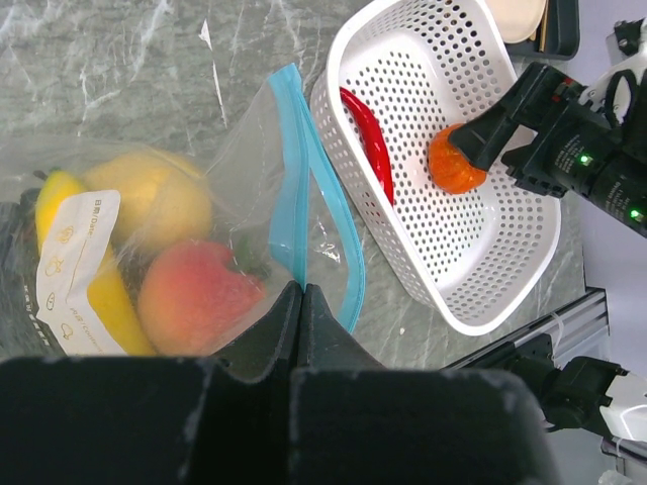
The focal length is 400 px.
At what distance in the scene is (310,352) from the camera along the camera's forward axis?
0.083 metres

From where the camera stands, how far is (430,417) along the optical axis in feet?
0.100

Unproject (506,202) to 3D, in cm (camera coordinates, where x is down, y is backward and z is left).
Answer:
(-5.8, -53.8, -25.2)

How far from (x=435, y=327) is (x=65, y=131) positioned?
1.485 feet

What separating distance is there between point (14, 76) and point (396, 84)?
1.198ft

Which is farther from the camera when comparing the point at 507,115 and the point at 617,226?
the point at 617,226

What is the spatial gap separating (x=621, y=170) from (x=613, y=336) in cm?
59.6

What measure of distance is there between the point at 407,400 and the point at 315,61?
1.428 ft

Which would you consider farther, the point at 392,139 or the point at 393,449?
the point at 392,139

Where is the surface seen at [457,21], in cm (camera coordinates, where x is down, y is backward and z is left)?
(-24.7, -43.4, -15.0)

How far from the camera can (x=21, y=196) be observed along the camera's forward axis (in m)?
0.295

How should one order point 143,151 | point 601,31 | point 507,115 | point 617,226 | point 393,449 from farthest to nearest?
point 617,226
point 601,31
point 507,115
point 143,151
point 393,449

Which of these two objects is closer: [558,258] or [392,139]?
[392,139]

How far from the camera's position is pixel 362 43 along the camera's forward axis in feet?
1.385

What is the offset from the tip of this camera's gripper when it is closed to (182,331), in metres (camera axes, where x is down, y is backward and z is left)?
(0.032, -0.075, 0.074)

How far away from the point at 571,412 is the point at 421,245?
27.1 centimetres

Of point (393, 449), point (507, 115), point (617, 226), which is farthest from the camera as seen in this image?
point (617, 226)

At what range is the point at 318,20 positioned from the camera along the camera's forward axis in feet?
1.361

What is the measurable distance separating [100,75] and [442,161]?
352 millimetres

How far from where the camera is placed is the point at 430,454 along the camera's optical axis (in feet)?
0.095

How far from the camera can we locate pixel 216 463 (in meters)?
0.041

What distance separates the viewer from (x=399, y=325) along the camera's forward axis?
0.486 meters

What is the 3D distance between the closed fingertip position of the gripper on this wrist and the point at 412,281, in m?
0.304

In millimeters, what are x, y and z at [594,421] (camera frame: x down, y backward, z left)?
(208, -460, -321)

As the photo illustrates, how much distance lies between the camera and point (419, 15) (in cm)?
43.0

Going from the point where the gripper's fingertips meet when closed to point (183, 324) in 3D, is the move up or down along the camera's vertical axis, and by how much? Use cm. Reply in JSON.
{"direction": "down", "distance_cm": 2.8}

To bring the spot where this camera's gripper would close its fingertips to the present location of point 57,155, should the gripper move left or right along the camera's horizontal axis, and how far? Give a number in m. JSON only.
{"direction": "left", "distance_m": 0.200}
